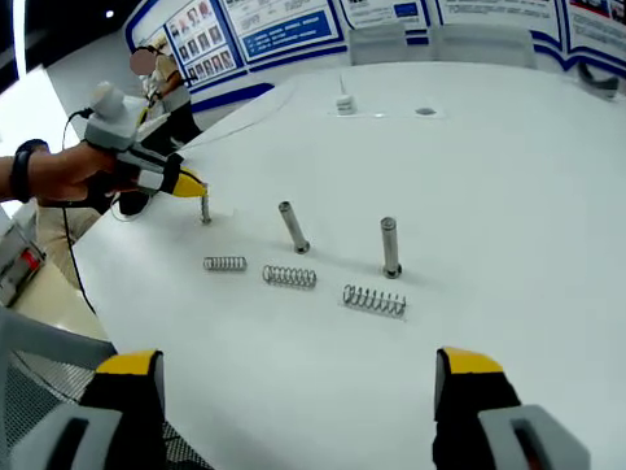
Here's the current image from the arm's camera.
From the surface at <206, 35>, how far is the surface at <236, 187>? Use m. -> around 3.18 meters
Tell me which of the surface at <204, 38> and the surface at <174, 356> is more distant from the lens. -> the surface at <204, 38>
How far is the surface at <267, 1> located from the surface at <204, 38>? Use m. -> around 1.08 meters
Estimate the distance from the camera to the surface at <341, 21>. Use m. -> around 1.74 meters
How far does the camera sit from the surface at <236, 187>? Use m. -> around 0.43 meters
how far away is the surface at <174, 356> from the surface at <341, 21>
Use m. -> around 2.45 meters
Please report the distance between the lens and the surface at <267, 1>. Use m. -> around 1.83 meters
